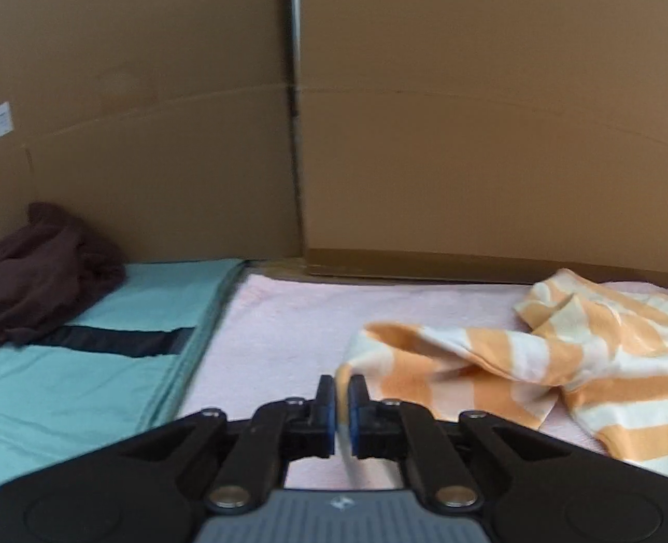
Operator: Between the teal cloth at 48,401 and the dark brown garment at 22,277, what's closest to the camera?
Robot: the teal cloth
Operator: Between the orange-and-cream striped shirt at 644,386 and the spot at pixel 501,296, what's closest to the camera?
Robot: the orange-and-cream striped shirt at 644,386
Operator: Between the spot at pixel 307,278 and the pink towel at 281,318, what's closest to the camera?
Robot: the pink towel at 281,318
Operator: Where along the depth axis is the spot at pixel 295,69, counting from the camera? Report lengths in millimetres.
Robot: 289 millimetres
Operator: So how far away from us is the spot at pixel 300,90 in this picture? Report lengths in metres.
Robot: 0.271 metres
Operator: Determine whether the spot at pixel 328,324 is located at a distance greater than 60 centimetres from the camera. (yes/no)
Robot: no
